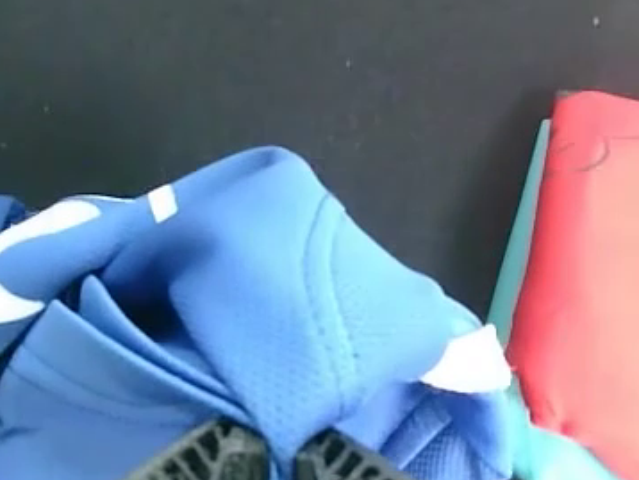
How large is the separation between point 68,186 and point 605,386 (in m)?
0.201

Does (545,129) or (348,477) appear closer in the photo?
(348,477)

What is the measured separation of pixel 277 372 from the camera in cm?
12.9

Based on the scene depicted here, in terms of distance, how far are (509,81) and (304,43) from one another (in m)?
0.087

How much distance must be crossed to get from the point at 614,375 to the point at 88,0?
0.244m

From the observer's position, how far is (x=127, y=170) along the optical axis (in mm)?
309

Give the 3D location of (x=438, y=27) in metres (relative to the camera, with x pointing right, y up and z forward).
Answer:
(0.050, 0.089, 0.352)

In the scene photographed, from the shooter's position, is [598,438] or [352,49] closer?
[598,438]

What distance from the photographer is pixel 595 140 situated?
29.3cm

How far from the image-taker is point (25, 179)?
0.990 feet

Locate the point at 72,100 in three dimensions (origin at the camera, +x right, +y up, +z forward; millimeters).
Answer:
(-95, 53, 316)

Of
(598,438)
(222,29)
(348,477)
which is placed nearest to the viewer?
(348,477)

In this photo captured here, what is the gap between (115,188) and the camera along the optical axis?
0.306m

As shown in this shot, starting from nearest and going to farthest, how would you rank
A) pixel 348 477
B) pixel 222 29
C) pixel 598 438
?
pixel 348 477 → pixel 598 438 → pixel 222 29

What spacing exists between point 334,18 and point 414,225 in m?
0.096

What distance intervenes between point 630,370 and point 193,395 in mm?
172

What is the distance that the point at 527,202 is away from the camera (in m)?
0.318

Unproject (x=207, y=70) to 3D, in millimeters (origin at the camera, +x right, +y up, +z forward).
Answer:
(-45, 67, 329)

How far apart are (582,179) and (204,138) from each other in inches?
5.54

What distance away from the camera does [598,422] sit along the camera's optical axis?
25.0 cm

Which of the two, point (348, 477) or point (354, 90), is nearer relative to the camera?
point (348, 477)

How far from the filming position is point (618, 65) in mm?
357

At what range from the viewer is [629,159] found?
0.288 m
